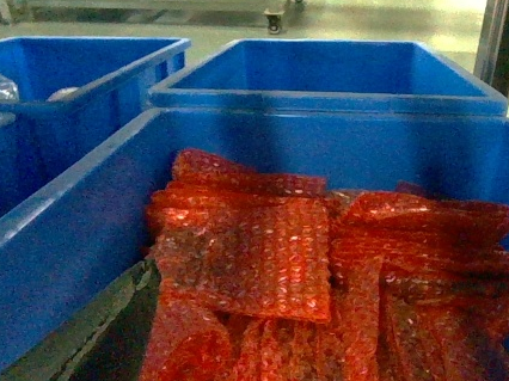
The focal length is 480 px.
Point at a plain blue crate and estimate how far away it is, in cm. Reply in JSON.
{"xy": [286, 75], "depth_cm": 91.7}
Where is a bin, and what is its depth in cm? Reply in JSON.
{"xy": [80, 225], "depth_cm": 30.3}
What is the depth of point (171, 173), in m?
0.46
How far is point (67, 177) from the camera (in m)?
0.31
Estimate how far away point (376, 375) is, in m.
0.26
